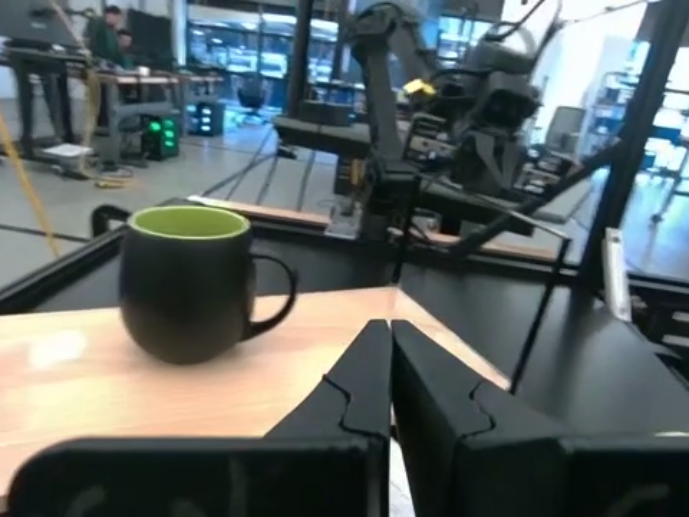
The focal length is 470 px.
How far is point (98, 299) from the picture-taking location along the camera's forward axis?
0.525 m

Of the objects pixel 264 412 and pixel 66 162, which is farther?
pixel 66 162

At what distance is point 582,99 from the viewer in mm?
4281

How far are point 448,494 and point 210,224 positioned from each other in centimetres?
33.8

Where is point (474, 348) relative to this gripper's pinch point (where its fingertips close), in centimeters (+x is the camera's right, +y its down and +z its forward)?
(13.6, 8.2, 41.5)

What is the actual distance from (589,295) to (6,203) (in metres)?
3.794

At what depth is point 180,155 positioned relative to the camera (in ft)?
16.514

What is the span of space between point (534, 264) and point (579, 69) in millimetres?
4257

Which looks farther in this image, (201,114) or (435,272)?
(201,114)

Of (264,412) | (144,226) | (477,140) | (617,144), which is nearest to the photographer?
(264,412)

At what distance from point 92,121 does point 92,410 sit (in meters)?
4.533

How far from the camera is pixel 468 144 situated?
487mm

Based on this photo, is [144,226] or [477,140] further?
[477,140]

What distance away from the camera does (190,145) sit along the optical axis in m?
5.249

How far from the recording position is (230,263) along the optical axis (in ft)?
1.109

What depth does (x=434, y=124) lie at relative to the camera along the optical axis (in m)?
0.516

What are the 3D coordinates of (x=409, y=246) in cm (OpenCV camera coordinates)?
(11.0, -2.0, 78.2)

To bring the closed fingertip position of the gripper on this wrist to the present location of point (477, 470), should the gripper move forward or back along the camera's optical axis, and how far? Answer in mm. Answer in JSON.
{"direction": "back", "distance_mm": 56}

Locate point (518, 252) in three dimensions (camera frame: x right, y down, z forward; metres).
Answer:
(0.313, -0.011, 0.829)

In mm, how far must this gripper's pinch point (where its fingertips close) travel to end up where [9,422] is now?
288

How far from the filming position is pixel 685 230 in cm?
421.2

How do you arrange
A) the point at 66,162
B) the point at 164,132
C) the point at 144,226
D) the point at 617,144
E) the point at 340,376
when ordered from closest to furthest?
the point at 340,376
the point at 144,226
the point at 617,144
the point at 66,162
the point at 164,132

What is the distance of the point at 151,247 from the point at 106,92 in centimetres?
451.5

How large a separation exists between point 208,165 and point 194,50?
1241 millimetres

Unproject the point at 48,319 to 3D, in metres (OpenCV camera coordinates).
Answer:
(-0.249, 0.051, 0.390)

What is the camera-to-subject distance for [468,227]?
3.295 feet

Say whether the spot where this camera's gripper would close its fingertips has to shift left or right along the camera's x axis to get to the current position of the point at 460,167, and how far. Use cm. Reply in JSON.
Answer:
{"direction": "right", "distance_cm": 11.3}
